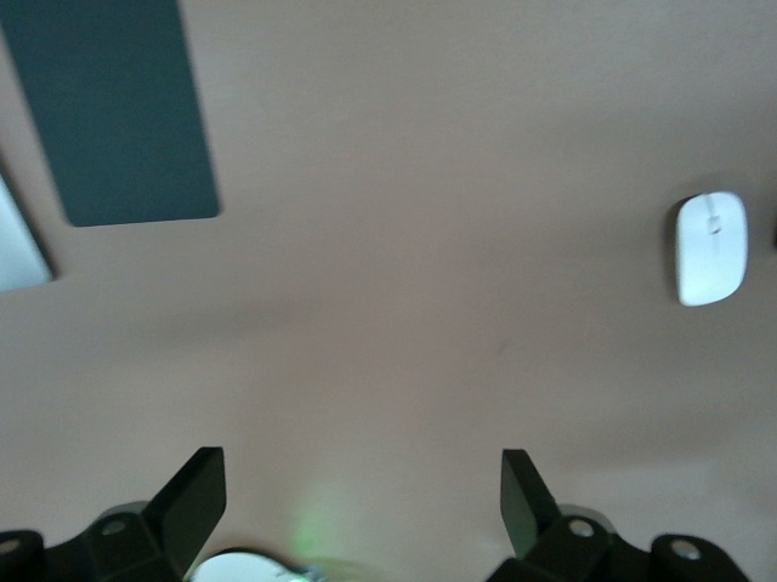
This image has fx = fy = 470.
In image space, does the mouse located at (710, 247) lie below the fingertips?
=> No.
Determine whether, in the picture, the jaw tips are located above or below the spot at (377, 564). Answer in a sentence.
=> The jaw tips appear above the spot at (377, 564) in the picture.
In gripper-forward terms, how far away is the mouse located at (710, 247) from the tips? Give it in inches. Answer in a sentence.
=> Moving straight along its axis, the tool tip reaches the level of the mouse located at (710, 247) after 10.8in.
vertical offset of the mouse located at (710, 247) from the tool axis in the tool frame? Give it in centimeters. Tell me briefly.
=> You'd move 8.3cm up.
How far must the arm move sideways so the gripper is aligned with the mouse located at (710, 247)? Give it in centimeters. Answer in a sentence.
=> The arm's lateral step to align the jaws with the mouse located at (710, 247) is 30.4cm to the right.
